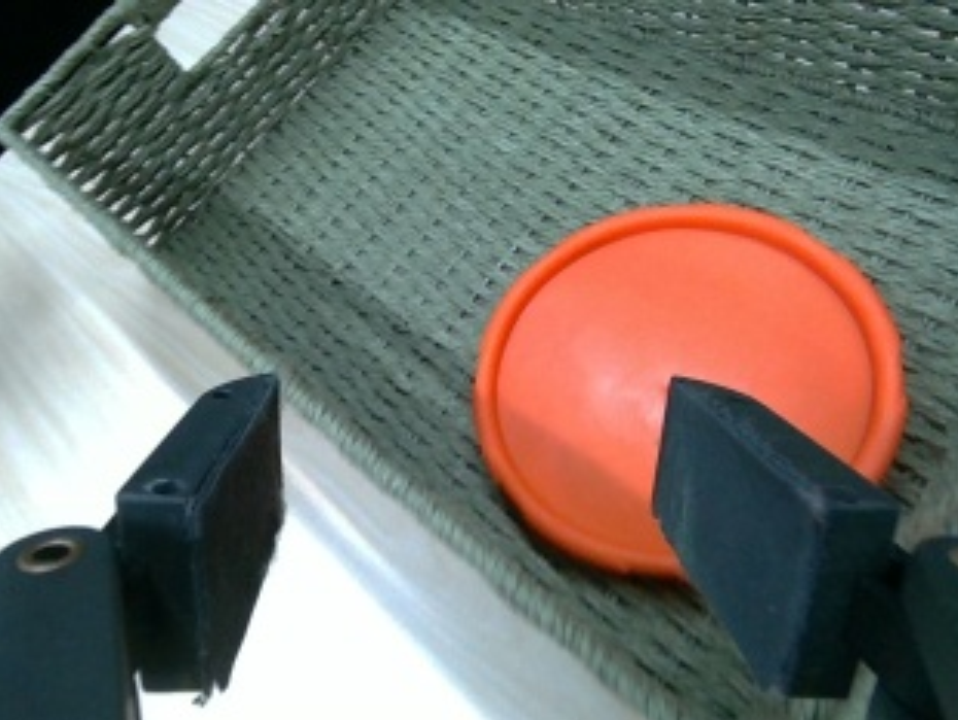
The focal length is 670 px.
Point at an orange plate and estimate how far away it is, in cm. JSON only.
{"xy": [696, 292], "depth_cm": 26.4}
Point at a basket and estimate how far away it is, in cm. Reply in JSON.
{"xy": [335, 177], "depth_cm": 38.3}
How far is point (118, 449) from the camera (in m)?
0.37
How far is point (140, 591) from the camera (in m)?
0.07
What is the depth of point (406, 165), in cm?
36.8
